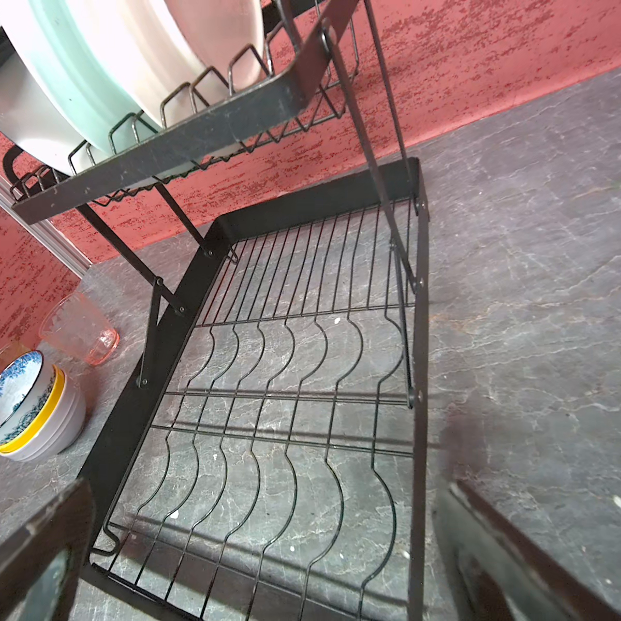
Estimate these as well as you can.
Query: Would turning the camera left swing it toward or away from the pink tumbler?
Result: toward
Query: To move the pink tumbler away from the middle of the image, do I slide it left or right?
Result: left
